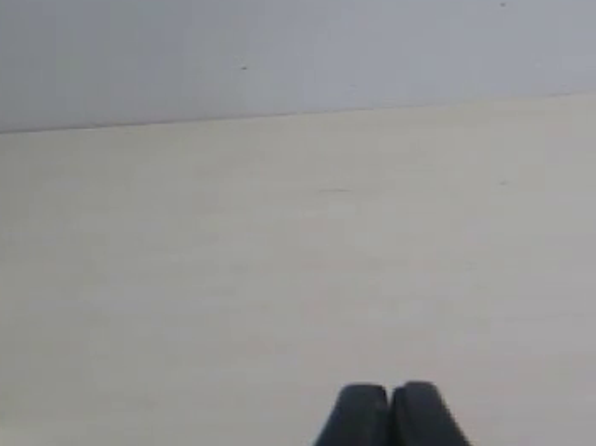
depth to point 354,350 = 0.435 m.
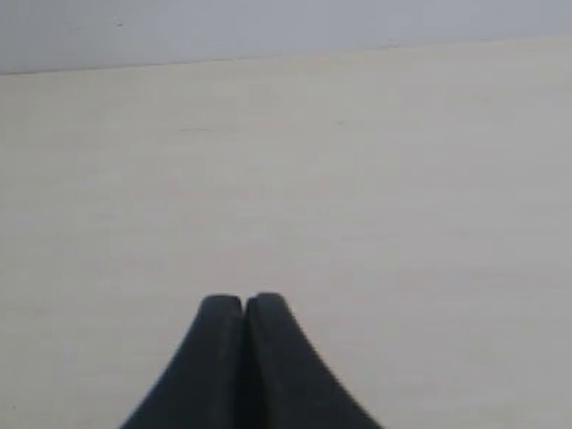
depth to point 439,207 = 0.481 m.
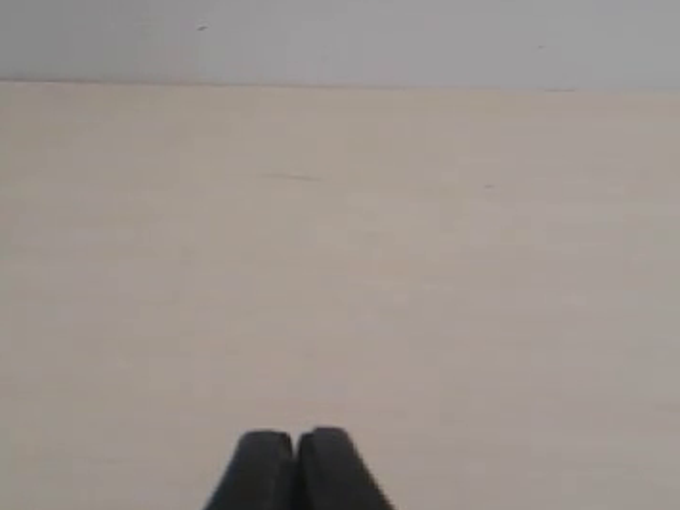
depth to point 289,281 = 0.481 m.
